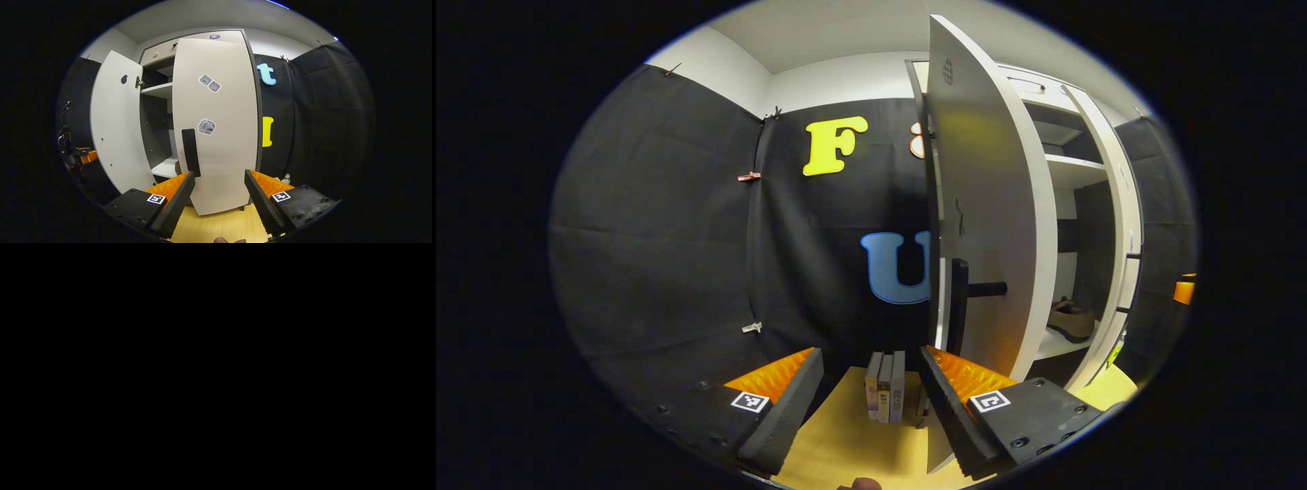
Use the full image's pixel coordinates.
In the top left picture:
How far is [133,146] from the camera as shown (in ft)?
1.102

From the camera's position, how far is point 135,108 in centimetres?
36.3

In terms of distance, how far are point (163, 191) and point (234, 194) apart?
0.399 metres

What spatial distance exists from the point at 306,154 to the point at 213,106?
1.055m

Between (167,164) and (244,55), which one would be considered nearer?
(244,55)

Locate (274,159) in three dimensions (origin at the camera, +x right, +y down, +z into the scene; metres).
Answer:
(0.623, 0.430, 0.991)

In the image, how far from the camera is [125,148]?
291 millimetres

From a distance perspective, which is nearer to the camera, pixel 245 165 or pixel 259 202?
pixel 259 202

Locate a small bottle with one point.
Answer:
[286,179]

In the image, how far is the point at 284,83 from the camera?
92.5cm

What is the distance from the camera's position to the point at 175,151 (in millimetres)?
701

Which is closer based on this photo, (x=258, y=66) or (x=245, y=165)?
(x=245, y=165)

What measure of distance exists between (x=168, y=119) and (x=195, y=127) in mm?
443

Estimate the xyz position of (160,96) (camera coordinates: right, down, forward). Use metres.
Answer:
(-0.329, -0.184, 0.549)

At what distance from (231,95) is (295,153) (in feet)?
3.569

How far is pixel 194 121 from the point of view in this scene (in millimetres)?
324

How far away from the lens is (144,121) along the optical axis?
44.5cm

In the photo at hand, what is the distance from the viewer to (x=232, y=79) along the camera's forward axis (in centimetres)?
32.0
